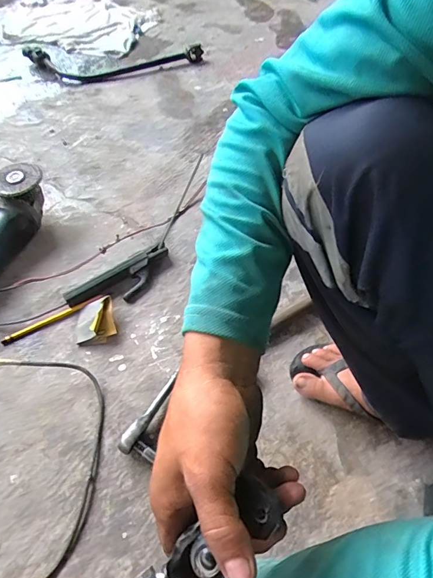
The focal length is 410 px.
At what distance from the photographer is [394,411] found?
472 mm

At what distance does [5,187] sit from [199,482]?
0.683 metres

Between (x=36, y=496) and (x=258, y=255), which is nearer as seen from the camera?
(x=258, y=255)

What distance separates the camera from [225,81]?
3.635 ft

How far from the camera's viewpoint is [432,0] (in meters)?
0.229

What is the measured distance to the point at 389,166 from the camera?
23.7cm

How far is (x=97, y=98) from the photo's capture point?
106.8 centimetres

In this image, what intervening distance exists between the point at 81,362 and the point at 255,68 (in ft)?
3.204

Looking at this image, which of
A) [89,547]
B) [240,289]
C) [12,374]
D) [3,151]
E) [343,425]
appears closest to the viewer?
[240,289]

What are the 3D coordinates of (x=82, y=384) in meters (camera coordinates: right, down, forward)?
(-0.203, 0.143, 0.622)

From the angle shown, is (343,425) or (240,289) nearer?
(240,289)

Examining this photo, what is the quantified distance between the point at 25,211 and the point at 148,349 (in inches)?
14.12

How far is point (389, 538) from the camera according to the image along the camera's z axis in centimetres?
28.5

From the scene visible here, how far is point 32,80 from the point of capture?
1147 millimetres

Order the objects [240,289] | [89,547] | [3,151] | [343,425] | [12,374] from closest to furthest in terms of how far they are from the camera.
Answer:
[240,289], [89,547], [343,425], [12,374], [3,151]

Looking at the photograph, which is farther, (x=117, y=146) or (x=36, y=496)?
(x=117, y=146)

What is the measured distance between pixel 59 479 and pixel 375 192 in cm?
52.7

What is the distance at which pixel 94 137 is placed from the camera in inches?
38.65

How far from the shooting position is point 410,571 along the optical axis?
0.262m

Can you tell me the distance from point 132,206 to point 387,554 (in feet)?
2.364

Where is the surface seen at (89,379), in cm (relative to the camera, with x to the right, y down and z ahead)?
(-19.0, 13.6, 61.6)

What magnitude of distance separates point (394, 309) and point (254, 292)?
9.5 cm

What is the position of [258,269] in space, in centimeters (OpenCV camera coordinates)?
(3.1, -1.4, 29.9)
